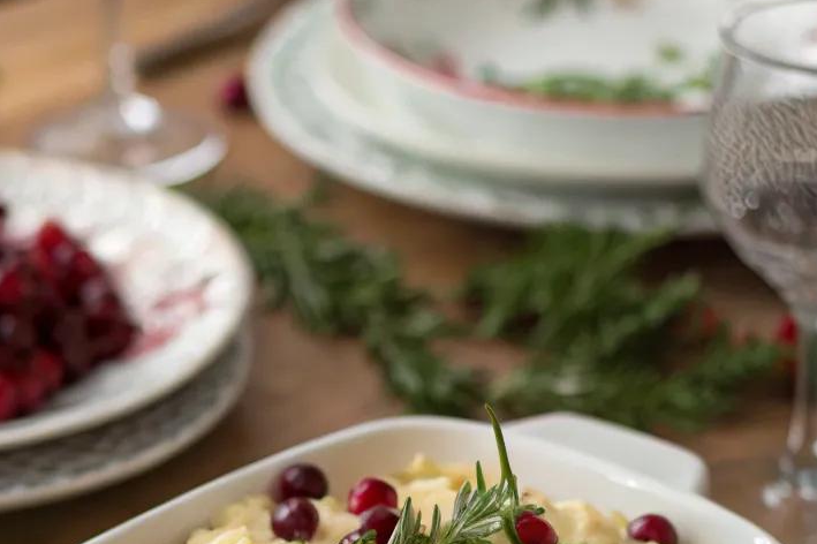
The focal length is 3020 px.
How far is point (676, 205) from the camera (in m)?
1.030
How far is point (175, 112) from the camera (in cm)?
115.4
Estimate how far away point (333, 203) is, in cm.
108.8
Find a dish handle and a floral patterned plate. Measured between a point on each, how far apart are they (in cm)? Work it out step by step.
Dish handle: pixel (621, 450), depth ≈ 83.3 cm
Floral patterned plate: pixel (575, 29), depth ≈ 117.6 cm
Difference across the image ≈ 17.2 cm
Depth difference = 117.6 - 83.3 = 34.3 cm
Distance = √(difference across the image² + depth difference²) = √(17.2² + 34.3²) = 38.4 cm
